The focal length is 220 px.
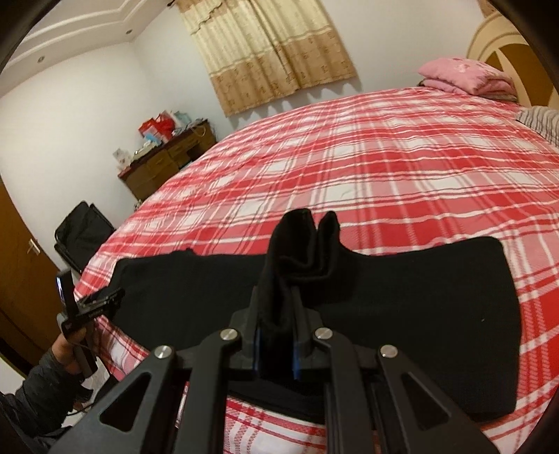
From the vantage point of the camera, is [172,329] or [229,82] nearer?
[172,329]

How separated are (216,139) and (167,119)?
0.738 metres

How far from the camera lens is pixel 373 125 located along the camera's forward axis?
48.5cm

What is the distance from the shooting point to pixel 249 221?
13.70 inches

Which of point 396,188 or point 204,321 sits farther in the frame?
point 396,188

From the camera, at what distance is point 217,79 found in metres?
1.922

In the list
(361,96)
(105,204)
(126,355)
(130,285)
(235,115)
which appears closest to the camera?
(126,355)

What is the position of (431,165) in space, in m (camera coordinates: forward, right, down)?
(0.266, 0.262, -0.121)

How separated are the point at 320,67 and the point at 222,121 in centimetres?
138.6

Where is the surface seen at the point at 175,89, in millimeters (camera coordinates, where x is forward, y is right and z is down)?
(2165, -1317, -2025)

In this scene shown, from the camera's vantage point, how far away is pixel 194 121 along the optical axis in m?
2.355

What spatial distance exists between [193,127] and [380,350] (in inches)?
107.12

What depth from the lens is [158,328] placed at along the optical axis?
0.790 feet

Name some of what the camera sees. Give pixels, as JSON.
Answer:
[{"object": "pants", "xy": [419, 300]}]

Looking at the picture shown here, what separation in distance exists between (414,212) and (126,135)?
2.829m

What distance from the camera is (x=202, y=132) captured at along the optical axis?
229.6cm

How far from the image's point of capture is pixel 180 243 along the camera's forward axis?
389 millimetres

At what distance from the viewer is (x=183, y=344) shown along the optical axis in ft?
0.678
